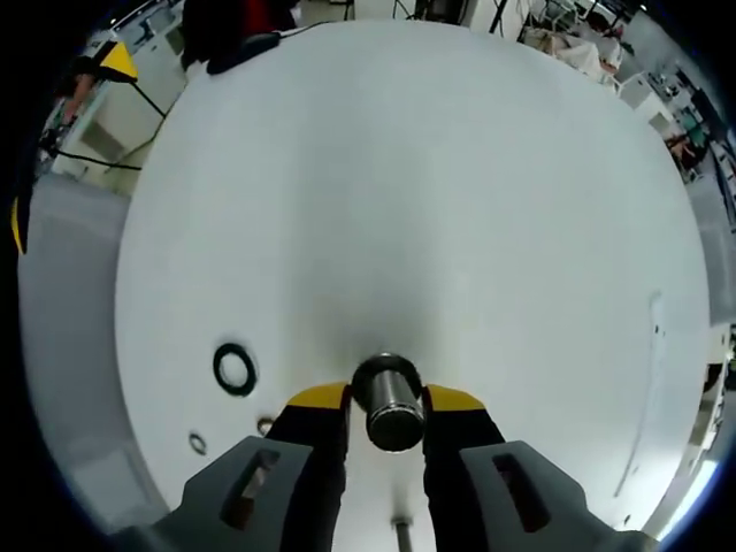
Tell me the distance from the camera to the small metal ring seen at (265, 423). Around 12.3 centimeters.
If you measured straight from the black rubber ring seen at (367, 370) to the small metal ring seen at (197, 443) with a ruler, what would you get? Around 15.4 centimeters.
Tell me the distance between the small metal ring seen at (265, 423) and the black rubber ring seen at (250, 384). Around 2.7 centimeters.
